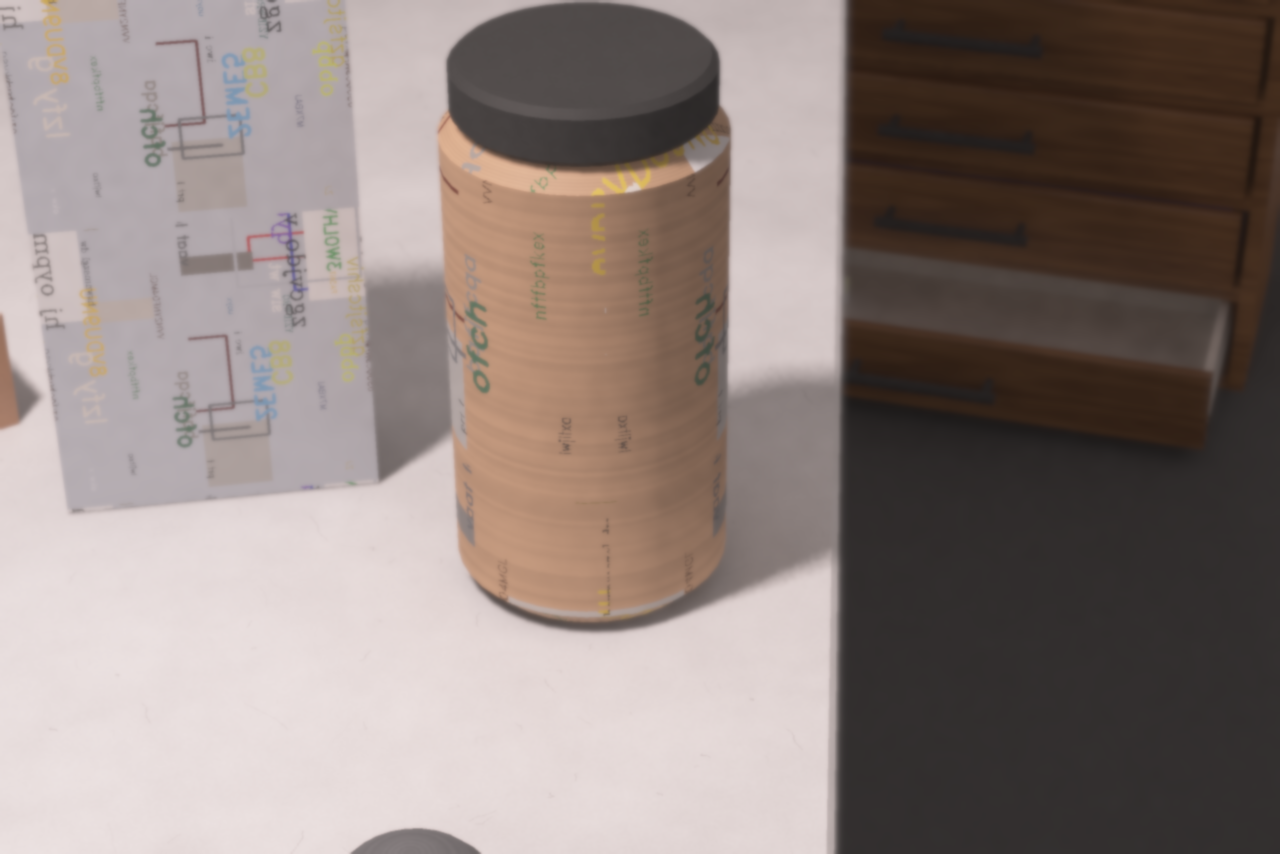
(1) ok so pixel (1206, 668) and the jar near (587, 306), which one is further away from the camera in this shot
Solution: I think pixel (1206, 668).
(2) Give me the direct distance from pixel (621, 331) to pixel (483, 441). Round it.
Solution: approx 0.05m
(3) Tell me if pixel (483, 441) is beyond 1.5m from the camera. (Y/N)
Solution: N
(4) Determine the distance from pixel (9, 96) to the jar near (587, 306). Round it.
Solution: Straight line: 0.16m.
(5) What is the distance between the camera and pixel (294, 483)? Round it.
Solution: It's roughly 0.75m from the lens.
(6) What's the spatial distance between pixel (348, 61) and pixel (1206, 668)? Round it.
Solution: They're about 1.61m apart.
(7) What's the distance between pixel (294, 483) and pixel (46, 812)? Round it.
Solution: Close to 0.14m.
